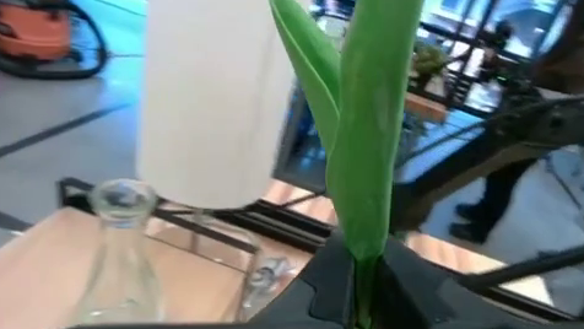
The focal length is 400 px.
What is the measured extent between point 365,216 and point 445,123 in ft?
6.06

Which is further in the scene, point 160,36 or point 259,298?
point 259,298

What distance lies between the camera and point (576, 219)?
2898 millimetres

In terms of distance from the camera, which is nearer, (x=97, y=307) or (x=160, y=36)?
(x=97, y=307)

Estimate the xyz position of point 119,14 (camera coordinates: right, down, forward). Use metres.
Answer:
(-1.834, -1.609, 4.477)

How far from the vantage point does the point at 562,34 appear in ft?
6.41

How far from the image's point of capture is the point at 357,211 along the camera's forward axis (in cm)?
9.0

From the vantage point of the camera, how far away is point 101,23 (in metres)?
4.10

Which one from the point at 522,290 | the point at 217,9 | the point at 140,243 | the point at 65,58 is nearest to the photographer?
the point at 140,243

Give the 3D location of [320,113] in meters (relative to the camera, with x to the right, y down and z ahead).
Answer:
(0.008, -0.013, 0.104)

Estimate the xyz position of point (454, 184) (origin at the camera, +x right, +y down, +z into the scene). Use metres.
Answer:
(0.206, 0.026, 0.484)

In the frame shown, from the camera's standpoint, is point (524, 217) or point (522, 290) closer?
point (522, 290)

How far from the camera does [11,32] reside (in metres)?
3.01

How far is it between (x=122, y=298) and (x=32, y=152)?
232.4cm

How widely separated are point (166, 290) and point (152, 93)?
0.605ft

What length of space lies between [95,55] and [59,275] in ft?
11.98

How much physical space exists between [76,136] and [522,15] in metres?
3.43

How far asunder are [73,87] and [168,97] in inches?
120.24

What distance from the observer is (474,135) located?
468mm

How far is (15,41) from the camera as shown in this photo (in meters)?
3.01

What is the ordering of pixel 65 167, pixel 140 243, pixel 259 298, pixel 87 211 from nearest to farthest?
pixel 140 243, pixel 87 211, pixel 259 298, pixel 65 167

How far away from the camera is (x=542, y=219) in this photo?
2754 millimetres

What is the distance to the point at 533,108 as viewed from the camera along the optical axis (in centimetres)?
36.9
